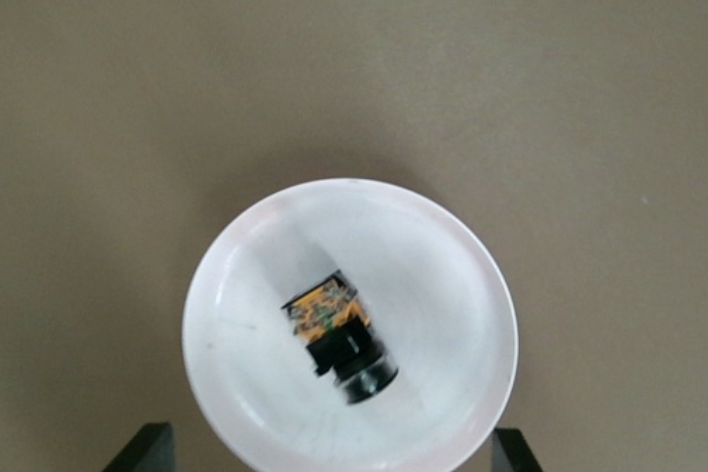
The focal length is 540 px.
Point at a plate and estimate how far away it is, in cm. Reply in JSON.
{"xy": [258, 395], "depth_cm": 31.1}
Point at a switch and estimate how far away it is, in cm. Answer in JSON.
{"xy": [338, 339], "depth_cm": 27.6}
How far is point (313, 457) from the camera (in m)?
0.312
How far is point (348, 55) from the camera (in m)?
0.286
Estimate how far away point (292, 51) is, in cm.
28.8
